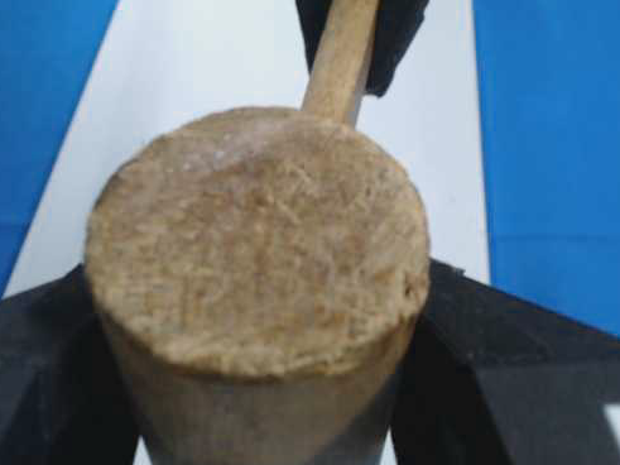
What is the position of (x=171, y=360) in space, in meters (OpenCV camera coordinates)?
(-0.014, 0.013, 0.079)

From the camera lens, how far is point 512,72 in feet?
1.525

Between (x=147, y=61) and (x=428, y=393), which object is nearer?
(x=428, y=393)

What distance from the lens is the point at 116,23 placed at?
0.506m

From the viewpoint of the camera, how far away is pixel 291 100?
1.494ft

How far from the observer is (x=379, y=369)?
0.086 meters

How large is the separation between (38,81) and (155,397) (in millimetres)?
429

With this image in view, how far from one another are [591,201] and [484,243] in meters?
0.061

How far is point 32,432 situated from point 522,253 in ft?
1.065

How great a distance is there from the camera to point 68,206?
41.3 centimetres

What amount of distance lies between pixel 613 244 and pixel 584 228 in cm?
1.5

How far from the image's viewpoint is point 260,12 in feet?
1.661

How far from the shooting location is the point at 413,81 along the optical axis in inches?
18.18

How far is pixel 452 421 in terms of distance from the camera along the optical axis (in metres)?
0.106

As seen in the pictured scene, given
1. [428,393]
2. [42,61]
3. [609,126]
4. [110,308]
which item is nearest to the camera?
[110,308]

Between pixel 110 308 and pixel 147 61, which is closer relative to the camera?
pixel 110 308

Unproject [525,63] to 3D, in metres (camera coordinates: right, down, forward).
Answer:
(0.124, -0.097, 0.469)

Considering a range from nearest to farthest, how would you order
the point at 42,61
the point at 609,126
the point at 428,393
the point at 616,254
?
the point at 428,393
the point at 616,254
the point at 609,126
the point at 42,61

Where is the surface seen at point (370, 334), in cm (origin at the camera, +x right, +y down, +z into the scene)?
(0.6, 1.0, 8.1)

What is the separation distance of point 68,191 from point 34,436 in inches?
13.56

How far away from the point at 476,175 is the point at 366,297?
0.344 meters

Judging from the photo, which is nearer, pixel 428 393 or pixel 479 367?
pixel 479 367

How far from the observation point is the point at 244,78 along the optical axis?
46.9cm
